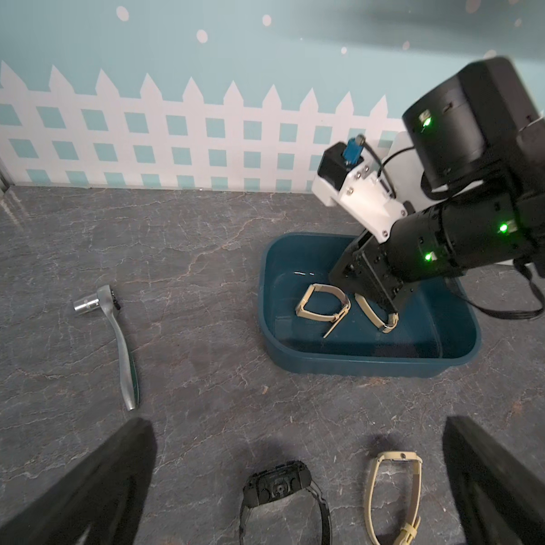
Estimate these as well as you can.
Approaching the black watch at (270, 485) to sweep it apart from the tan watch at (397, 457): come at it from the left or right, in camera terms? Right
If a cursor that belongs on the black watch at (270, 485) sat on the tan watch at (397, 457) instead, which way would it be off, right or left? Right
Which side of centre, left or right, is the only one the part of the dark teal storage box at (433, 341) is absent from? Left
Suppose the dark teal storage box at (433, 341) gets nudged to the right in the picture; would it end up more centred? No
